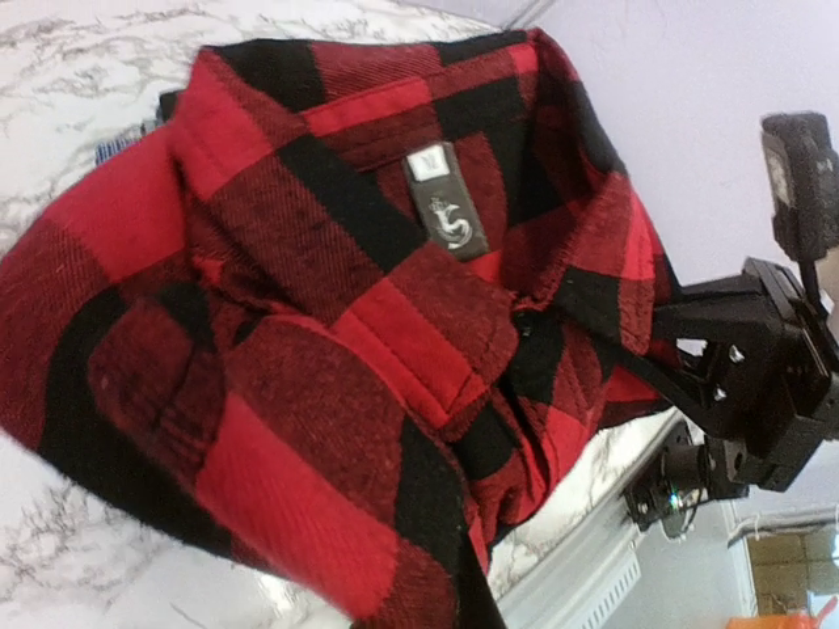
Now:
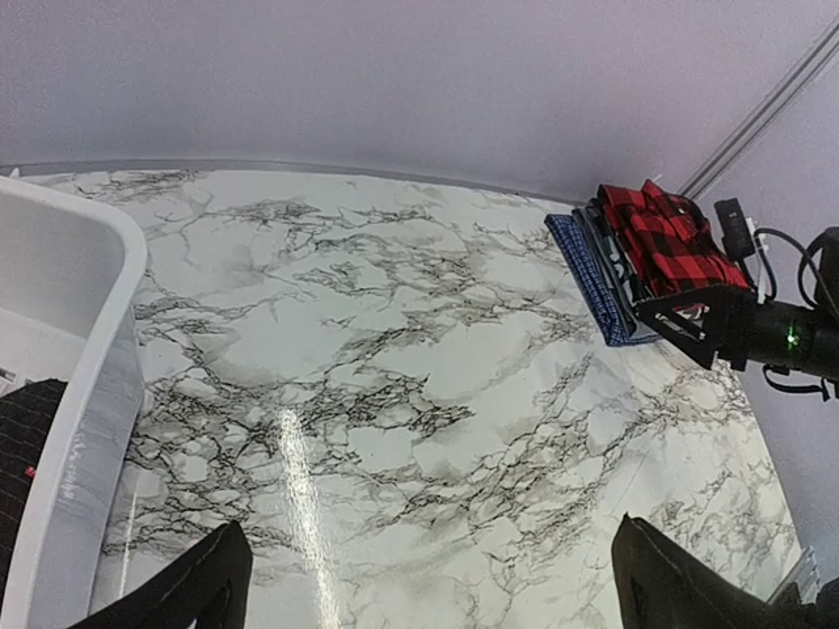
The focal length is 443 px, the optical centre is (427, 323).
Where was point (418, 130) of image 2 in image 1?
out of view
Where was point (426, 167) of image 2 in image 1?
out of view
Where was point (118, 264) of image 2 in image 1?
out of view
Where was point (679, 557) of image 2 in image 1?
on the gripper
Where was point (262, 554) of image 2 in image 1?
out of view
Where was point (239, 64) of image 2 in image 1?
out of view
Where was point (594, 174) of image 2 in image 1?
out of view
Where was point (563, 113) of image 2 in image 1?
out of view
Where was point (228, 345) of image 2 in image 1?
out of view
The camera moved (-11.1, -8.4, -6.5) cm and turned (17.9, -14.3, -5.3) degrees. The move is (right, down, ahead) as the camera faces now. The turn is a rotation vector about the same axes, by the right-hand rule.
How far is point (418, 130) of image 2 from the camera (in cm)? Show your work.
Same point in image 1: out of view, so can't triangulate
Estimated depth ≈ 52.9 cm
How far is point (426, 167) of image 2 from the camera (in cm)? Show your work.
Same point in image 1: out of view, so can't triangulate
Estimated depth ≈ 58.7 cm
